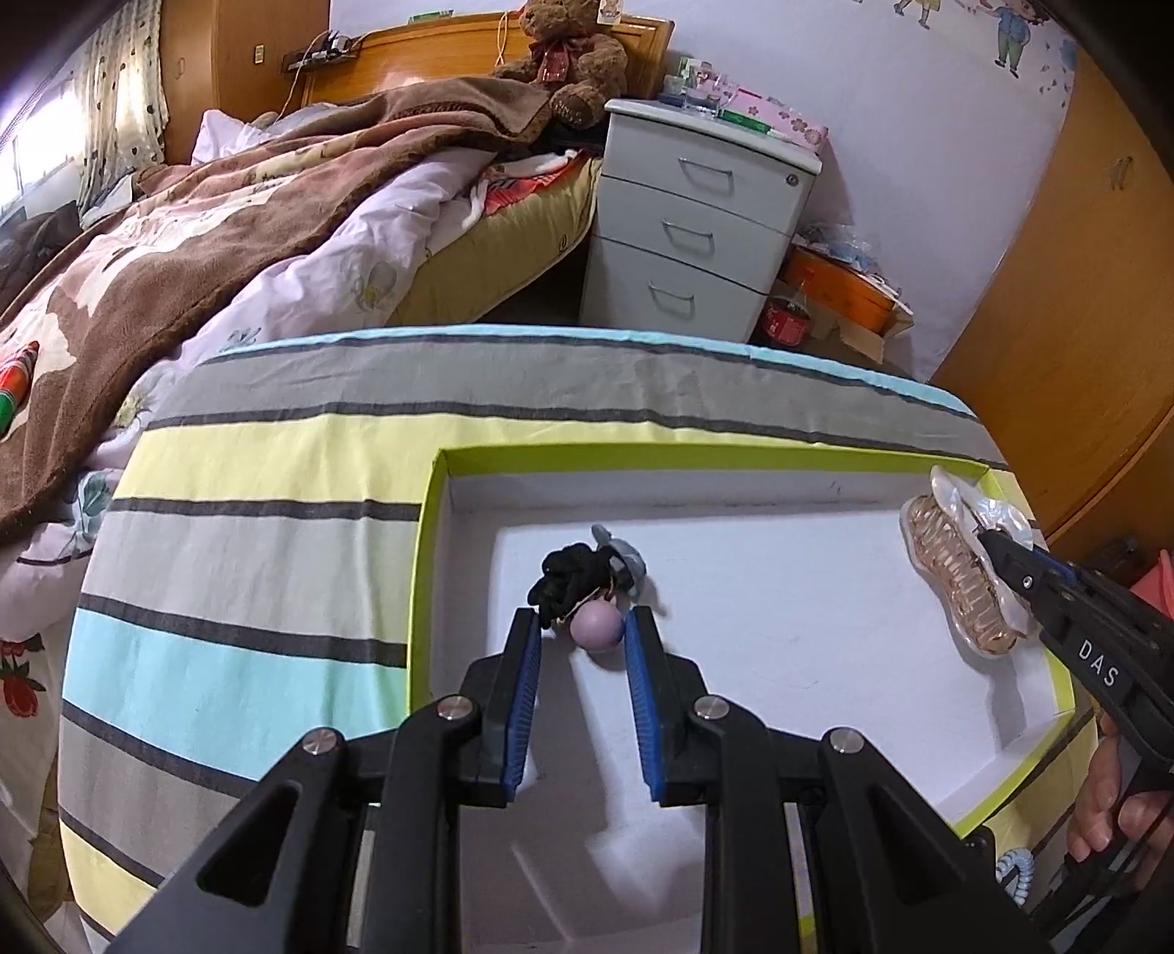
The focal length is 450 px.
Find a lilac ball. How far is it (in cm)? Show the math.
Position in the image: (596, 624)
Edge pixels: (595, 599), (595, 651)
Span in the image = 651 − 599 = 52 px
Actual span ≈ 1.5 cm
Distance from the camera = focal length × actual span ÷ span in the image = 450 × 1.5 ÷ 52 = 13.0 cm
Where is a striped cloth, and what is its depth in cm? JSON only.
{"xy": [242, 610], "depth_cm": 12.3}
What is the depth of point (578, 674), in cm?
12.9
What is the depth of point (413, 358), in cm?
20.0
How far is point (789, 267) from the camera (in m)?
0.90
